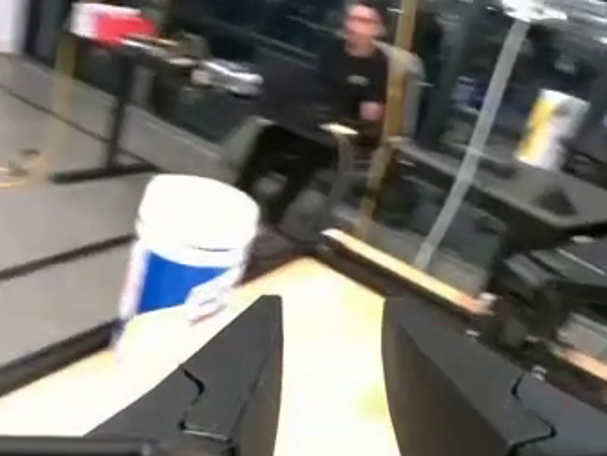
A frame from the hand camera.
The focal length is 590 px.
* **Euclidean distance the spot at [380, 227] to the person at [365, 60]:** 0.879 m
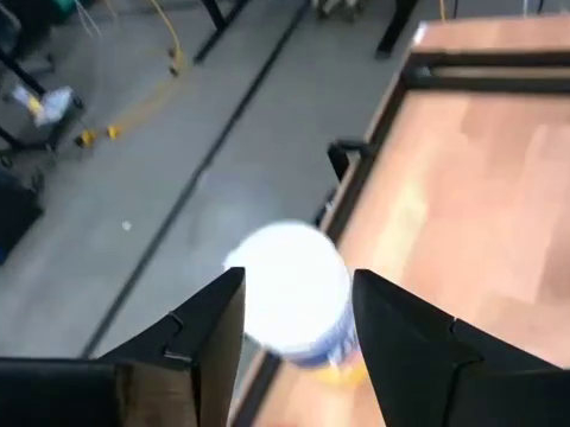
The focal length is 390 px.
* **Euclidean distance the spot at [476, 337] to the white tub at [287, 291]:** 0.247 m
